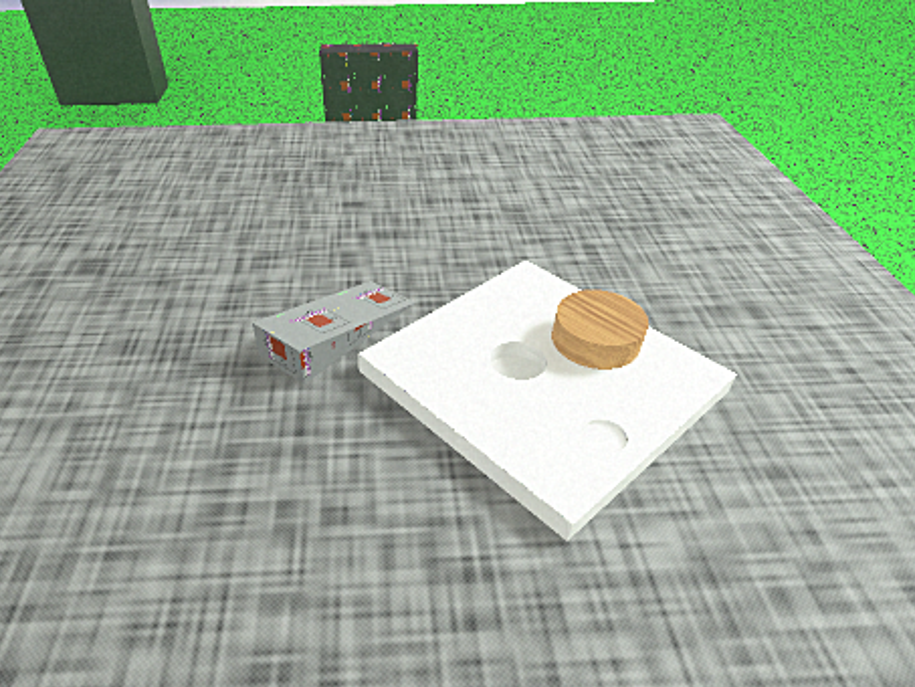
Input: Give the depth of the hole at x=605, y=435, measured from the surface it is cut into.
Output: Roughly 3 millimetres.
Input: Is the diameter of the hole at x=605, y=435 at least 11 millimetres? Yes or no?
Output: Yes.
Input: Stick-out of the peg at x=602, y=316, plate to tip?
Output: Roughly 18 millimetres.
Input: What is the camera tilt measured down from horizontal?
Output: Roughly 40 deg.
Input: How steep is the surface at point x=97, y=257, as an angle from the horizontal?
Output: Roughly 0 deg.
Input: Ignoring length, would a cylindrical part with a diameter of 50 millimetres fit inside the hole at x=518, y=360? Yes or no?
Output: No.
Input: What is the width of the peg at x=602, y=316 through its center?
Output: Roughly 53 millimetres.
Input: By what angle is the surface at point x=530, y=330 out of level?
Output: Roughly 0 deg.
